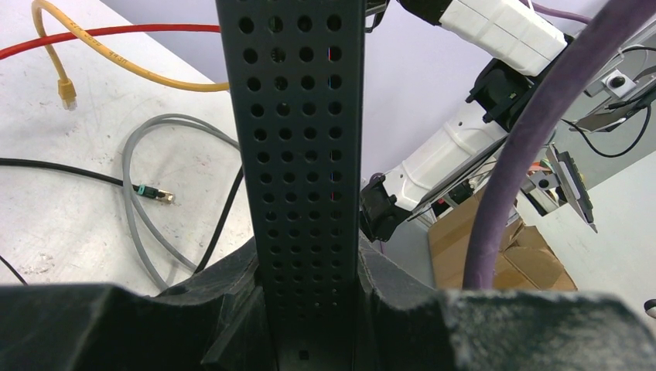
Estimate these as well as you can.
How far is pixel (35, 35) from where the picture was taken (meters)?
approx. 0.450 m

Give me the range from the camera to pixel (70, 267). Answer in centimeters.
approx. 30.7 cm

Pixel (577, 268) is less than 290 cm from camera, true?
yes

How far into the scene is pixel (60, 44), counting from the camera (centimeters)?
approx. 47.3 cm

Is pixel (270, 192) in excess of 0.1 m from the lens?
no

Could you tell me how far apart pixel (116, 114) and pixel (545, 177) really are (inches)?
approx. 35.8 in

